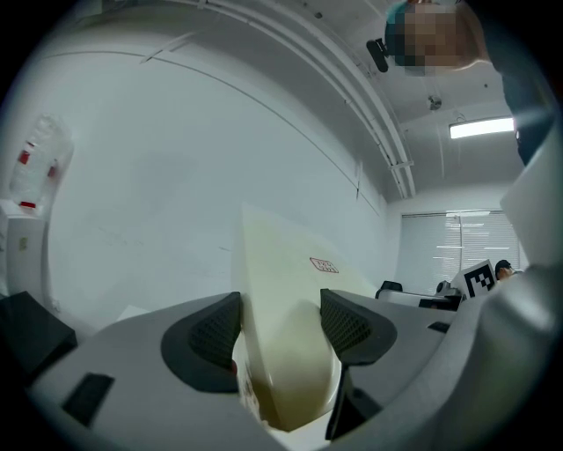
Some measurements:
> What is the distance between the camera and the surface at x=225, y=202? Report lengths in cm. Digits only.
69
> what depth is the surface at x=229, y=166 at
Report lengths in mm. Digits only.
696
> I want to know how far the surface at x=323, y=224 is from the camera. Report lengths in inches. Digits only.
44
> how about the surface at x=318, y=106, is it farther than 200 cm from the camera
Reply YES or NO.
NO
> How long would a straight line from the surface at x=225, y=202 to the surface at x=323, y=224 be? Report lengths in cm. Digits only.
79
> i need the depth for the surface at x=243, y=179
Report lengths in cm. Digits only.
74
